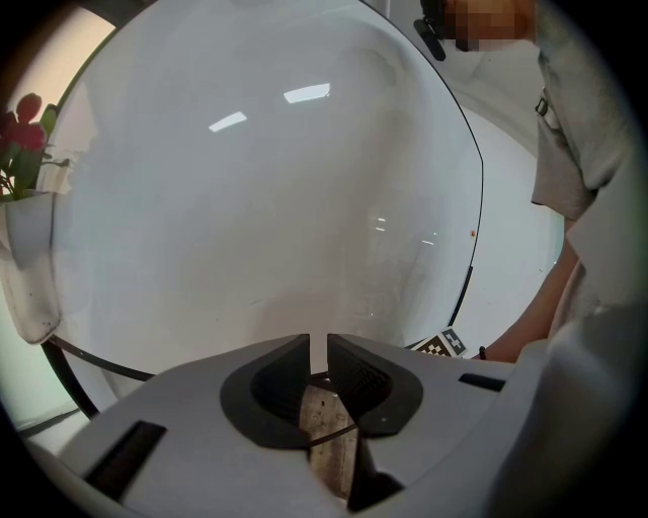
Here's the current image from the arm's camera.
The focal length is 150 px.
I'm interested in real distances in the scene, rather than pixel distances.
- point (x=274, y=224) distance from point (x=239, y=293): 82 millimeters
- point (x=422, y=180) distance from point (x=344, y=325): 303 millimeters
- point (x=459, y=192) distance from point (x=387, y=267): 389 millimeters
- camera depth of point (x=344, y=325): 229 millimeters
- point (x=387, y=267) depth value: 245 millimeters
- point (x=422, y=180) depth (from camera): 246 millimeters
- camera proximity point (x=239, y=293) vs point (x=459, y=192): point (x=239, y=293)
